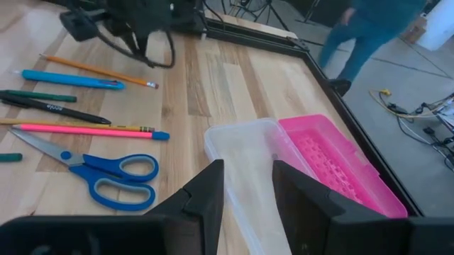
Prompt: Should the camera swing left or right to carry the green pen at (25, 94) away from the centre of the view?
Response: Right

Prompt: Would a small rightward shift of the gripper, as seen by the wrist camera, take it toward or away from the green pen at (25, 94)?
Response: Away from

